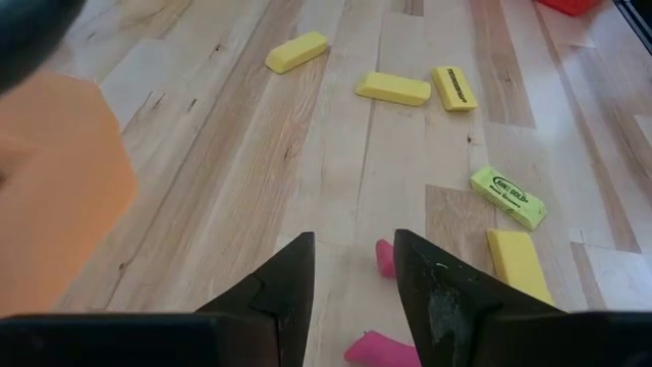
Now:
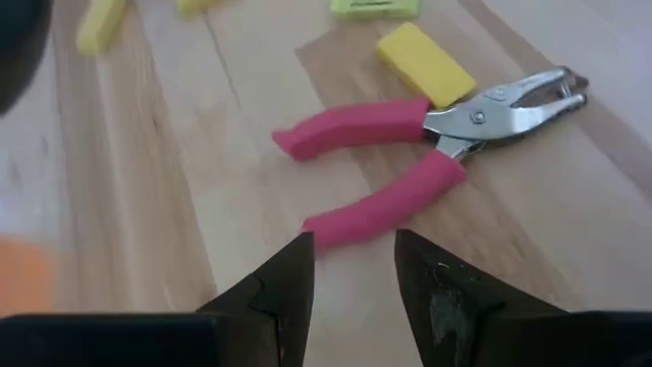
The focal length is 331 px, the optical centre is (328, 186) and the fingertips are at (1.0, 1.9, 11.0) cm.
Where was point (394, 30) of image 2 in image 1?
[513, 230]
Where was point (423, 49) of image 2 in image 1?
[528, 263]
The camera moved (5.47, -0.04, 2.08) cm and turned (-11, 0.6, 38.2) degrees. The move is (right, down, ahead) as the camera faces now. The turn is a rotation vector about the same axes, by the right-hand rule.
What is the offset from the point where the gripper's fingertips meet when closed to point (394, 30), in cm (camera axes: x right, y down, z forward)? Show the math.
Same point in image 1: (513, 230)
Lens distortion: small
Without the rotation = (513, 230) rotated by (11, -0.6, -38.2) degrees = (480, 45)
Disparity in x = 480 - 394 = 86 px
Pixels from centre = 480 - 328 = 152 px
Depth = (focal length * move right - pixels from centre * move ahead) / disparity = (331 * 5.47 - 152 * 2.08) / 86 = (1810.57 - 316.16) / 86 = 1494.41 / 86 = 17.4 cm
Right of the camera = (x - centre x) * depth / focal length = (394 - 328) * 17.4 / 331 = 3.5 cm
Down from the camera = (y - centre y) * depth / focal length = (30 - 186) * 17.4 / 331 = -8.2 cm
From the fingertips = (right, down, depth) - fingertips = (3.5, -8.2, 17.4) - (1.0, 1.9, 11.0) = (2.5, -10.1, 6.4) cm
Would the fingertips close on that exact spot? no
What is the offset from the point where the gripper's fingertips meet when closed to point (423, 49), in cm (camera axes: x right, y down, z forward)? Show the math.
Same point in image 1: (528, 263)
Lens distortion: small
Without the rotation = (528, 263) rotated by (11, -0.6, -38.2) degrees = (510, 64)
Disparity in x = 510 - 423 = 87 px
Pixels from centre = 510 - 328 = 182 px
Depth = (focal length * move right - pixels from centre * move ahead) / disparity = (331 * 5.47 - 182 * 2.08) / 87 = (1810.57 - 378.56) / 87 = 1432.01 / 87 = 16.5 cm
Right of the camera = (x - centre x) * depth / focal length = (423 - 328) * 16.5 / 331 = 4.7 cm
Down from the camera = (y - centre y) * depth / focal length = (49 - 186) * 16.5 / 331 = -6.8 cm
From the fingertips = (right, down, depth) - fingertips = (4.7, -6.8, 16.5) - (1.0, 1.9, 11.0) = (3.7, -8.7, 5.5) cm
Would the fingertips close on that exact spot? no
